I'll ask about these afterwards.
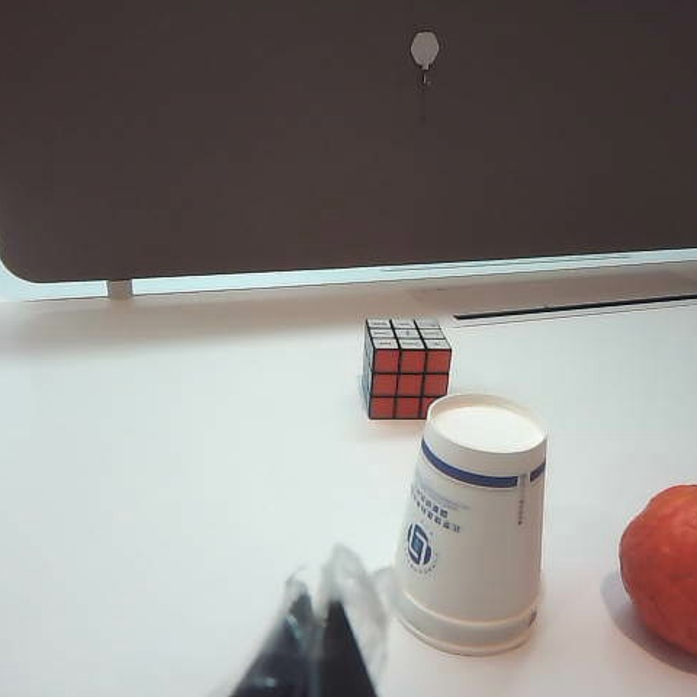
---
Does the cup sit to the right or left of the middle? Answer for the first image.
right
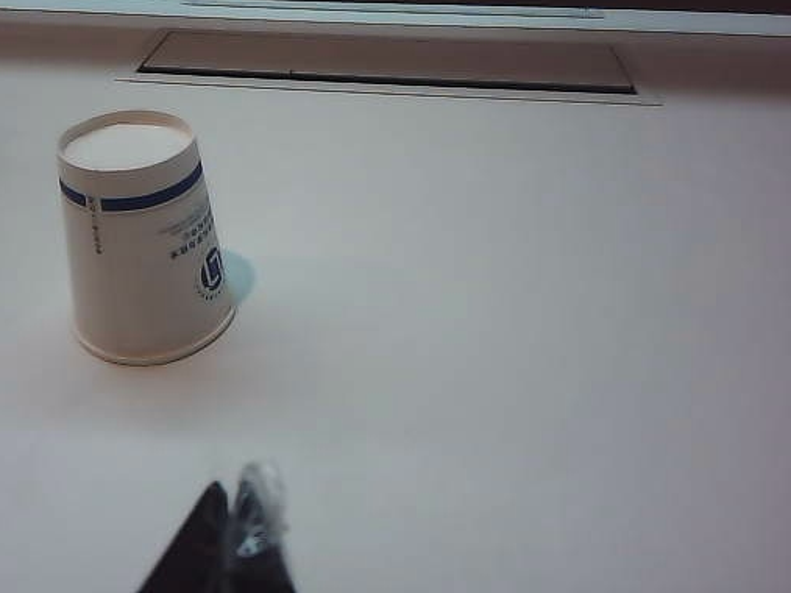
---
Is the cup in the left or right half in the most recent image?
left
